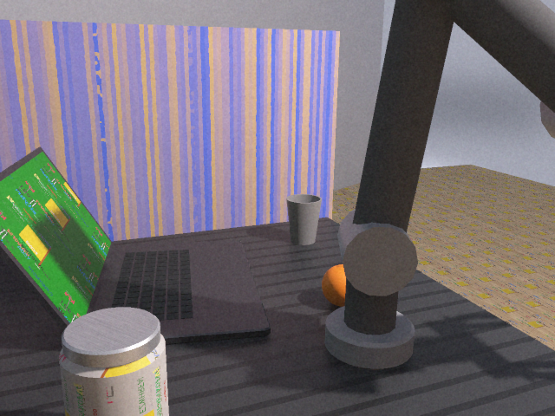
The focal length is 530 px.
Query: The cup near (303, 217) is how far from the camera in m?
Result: 1.004
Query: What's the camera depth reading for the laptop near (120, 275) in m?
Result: 0.842
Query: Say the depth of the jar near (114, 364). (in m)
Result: 0.418
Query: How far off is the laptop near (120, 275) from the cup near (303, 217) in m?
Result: 0.353
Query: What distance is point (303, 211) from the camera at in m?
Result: 0.998
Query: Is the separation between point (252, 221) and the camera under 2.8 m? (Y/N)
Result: Y
